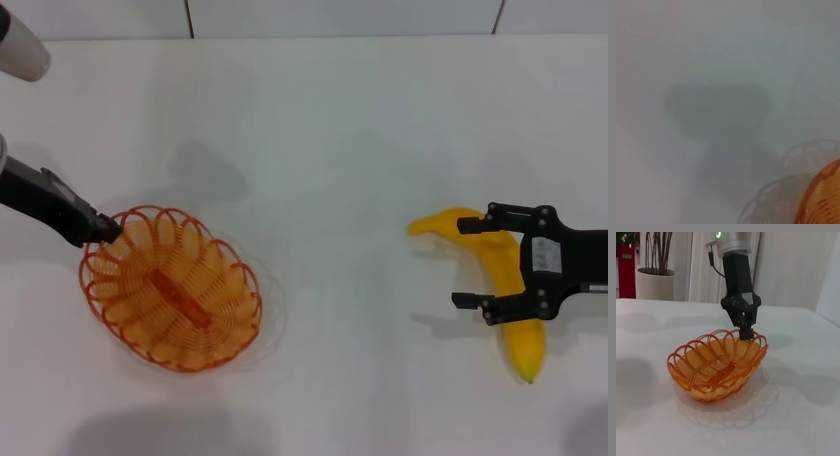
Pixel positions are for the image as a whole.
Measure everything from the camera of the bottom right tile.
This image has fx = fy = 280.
What's the range from the camera to the spot at [760, 407]? Measure in centimetres. Return JSON. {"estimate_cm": 40.2}
What's the range from the camera to the spot at [726, 301]? Measure in centimetres. Return JSON. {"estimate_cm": 46.9}
What's the range from the camera to the large plant pot @ [654, 283]? Measure in centimetres. Return JSON. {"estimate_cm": 233.5}
What's the range from the camera to the red stand @ [626, 270]? Measure in centimetres. Return JSON. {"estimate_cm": 318.8}
What's the range from the camera to the spot at [819, 346]? Measure in centimetres. Return JSON. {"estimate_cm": 64.8}
What's the range from the camera to the spot at [620, 371]? Measure in centimetres. Return JSON. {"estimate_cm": 45.2}
